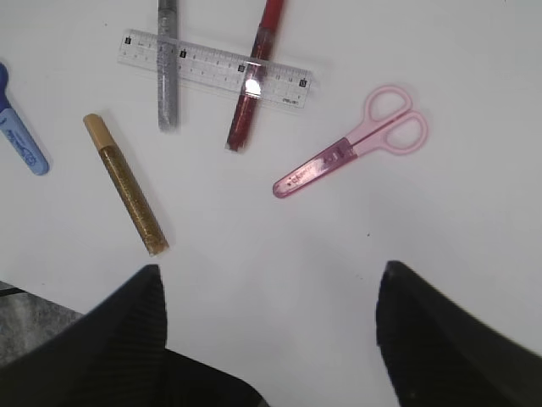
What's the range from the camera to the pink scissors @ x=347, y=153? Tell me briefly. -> The pink scissors @ x=347, y=153 has a depth from the camera of 31 centimetres.
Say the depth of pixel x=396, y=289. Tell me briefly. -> From the lens, pixel x=396, y=289 is about 10 centimetres away.
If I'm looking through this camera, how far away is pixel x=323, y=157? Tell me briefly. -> The estimated depth of pixel x=323, y=157 from the camera is 32 centimetres.
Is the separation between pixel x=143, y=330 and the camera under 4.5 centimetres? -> No
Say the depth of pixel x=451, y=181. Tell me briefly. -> Relative to the camera, pixel x=451, y=181 sits at a depth of 30 centimetres.
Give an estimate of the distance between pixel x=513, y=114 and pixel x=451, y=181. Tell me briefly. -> Going straight from pixel x=513, y=114 to pixel x=451, y=181 covers 6 centimetres.
